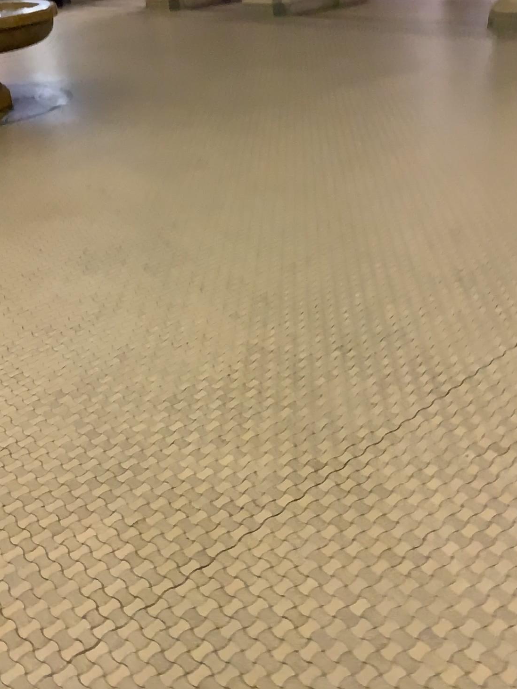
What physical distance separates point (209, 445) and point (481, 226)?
193 cm

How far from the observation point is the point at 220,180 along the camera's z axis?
4295 mm

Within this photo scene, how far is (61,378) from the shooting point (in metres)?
2.55

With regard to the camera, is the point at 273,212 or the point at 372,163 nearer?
the point at 273,212

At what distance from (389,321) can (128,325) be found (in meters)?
0.98

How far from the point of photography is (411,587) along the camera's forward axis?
170cm

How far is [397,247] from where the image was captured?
331cm

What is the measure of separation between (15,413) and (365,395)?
1101 millimetres

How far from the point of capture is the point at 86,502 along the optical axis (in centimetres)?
201

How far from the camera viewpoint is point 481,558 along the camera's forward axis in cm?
175

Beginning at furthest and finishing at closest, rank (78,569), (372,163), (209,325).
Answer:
(372,163) → (209,325) → (78,569)

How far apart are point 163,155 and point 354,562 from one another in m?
3.58

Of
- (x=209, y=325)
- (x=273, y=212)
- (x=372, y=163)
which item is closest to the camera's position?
(x=209, y=325)

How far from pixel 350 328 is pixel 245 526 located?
40.1 inches

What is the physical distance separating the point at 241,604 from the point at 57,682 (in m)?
0.41

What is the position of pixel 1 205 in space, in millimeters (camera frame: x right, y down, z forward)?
(-1458, -789, 4214)

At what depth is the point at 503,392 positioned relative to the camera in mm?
2300

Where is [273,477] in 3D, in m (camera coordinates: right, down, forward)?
(0.04, 0.36, 2.05)

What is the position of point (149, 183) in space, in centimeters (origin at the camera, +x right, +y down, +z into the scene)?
(-63, -93, 433)

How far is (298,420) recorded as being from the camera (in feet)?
7.39

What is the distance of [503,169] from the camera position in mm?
4138

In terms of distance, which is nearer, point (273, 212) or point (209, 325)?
point (209, 325)
